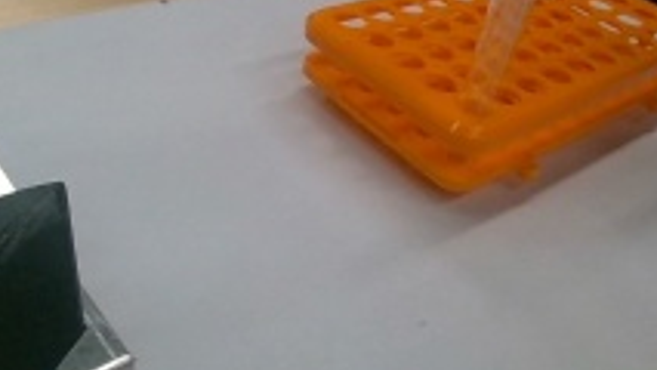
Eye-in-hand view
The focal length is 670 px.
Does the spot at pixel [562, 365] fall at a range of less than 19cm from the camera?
No.
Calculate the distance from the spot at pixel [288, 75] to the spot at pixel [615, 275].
20.9cm.
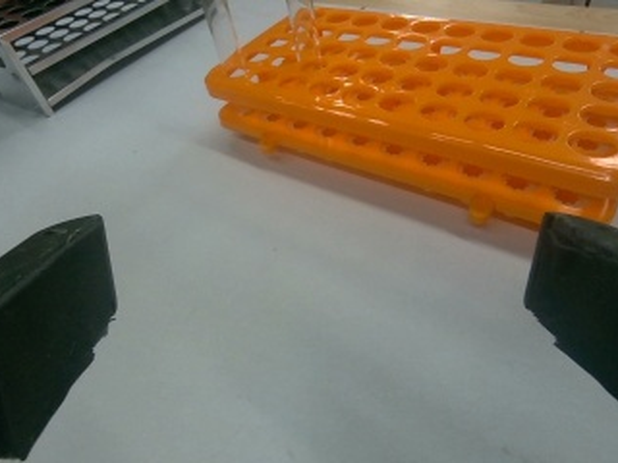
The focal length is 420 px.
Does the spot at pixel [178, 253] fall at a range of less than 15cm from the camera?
No.
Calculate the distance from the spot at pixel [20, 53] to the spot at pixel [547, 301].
42.4cm.
